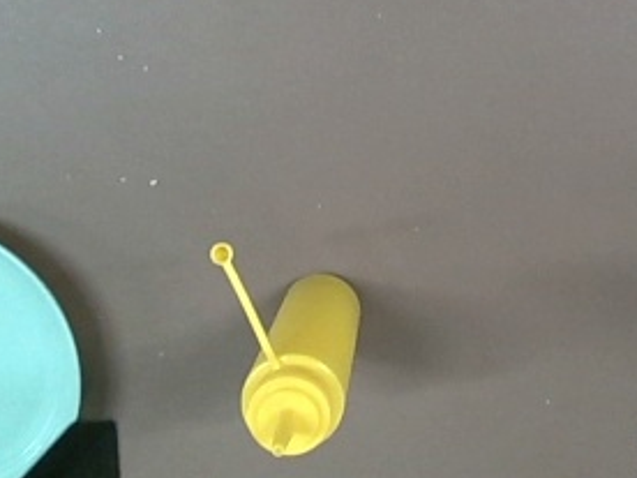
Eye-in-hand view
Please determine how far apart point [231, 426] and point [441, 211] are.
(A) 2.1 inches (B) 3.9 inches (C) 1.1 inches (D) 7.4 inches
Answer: (D) 7.4 inches
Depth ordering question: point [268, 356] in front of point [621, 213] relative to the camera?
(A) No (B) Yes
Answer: (B) Yes
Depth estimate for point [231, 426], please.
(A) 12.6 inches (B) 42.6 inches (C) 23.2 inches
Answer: (C) 23.2 inches
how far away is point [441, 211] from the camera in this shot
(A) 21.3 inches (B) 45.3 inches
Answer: (A) 21.3 inches
